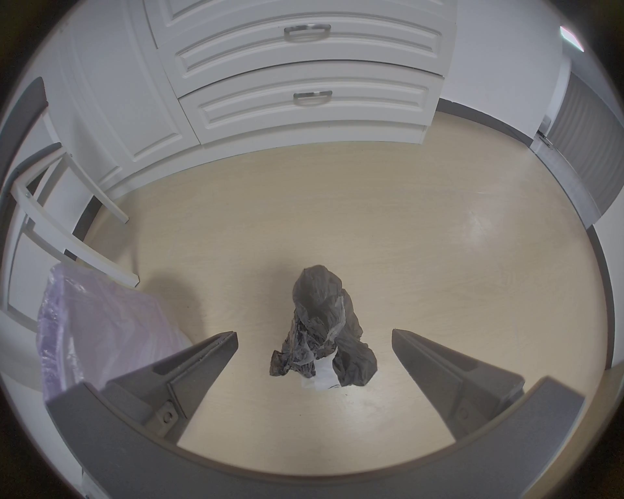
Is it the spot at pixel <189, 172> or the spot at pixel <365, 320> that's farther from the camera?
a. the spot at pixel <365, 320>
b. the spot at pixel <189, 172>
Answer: b.
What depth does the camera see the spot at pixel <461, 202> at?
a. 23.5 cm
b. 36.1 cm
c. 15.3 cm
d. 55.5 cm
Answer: b.
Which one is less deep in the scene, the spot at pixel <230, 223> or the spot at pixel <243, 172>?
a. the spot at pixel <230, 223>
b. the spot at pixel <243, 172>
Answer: a.
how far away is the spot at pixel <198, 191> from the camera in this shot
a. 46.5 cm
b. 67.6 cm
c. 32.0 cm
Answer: a.
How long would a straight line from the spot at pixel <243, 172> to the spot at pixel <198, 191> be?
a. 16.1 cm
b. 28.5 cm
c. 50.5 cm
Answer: a.
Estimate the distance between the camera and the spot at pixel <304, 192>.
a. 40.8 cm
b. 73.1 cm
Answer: a.
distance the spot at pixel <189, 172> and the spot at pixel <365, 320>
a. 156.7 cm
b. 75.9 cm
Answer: b.
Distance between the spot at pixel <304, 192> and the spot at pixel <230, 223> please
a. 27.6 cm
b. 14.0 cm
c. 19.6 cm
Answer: c.
